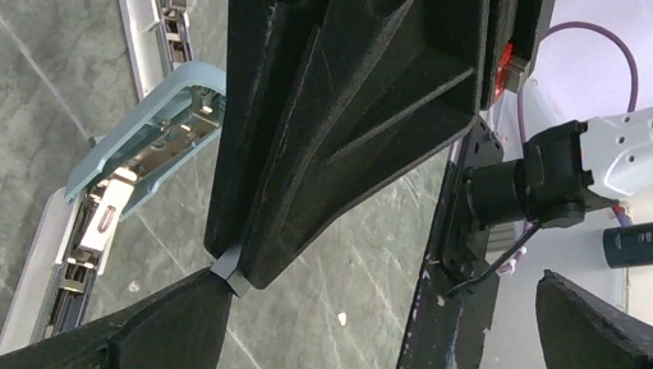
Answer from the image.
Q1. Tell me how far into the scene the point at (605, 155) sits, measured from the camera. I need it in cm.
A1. 44.3 centimetres

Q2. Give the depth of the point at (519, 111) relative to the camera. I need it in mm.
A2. 702 millimetres

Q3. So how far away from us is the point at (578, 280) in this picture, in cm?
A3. 75.5 centimetres

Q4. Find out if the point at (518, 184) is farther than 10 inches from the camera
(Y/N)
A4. Y

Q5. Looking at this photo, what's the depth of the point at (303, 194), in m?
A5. 0.136 metres

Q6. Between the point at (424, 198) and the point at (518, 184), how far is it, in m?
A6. 0.093 metres

